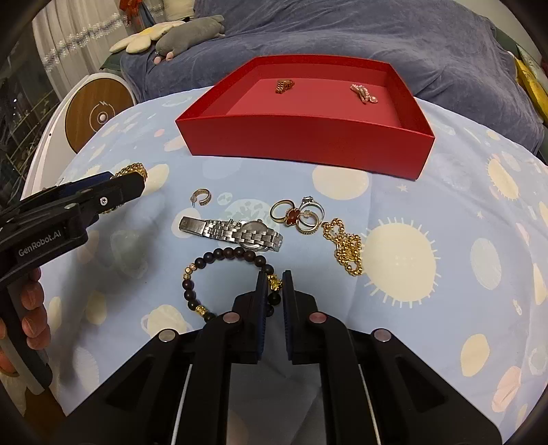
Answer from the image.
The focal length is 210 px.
Is it the silver watch near (236, 230) or the small ear cuff near (201, 198) that's closer to the camera?
[A] the small ear cuff
[B] the silver watch

[B]

Tell me the distance from the viewpoint to the box near (308, 137).
[A] 12.6 in
[B] 6.4 in

[B]

For the log: distance between the silver watch near (236, 230) and the spot at (244, 163)?
[A] 5.0 in
[B] 3.1 in

[B]

Which of the spot at (161, 306) or the spot at (244, 163) is the shorter distance from the camera?
[A] the spot at (244, 163)
[B] the spot at (161, 306)

[B]

Say the depth of the spot at (267, 257).
[A] 3.2 in
[B] 5.7 in
[C] 1.8 in

[B]

Does the spot at (265, 352) appear closer to the camera than the spot at (253, 70) in this picture?
[A] No
[B] Yes

[B]

More than 20 in between the camera and the spot at (364, 90)?
[A] Yes
[B] No

[B]

Estimate how far from the lens the spot at (136, 266) is.
[A] 9.9 in
[B] 6.0 in

[B]

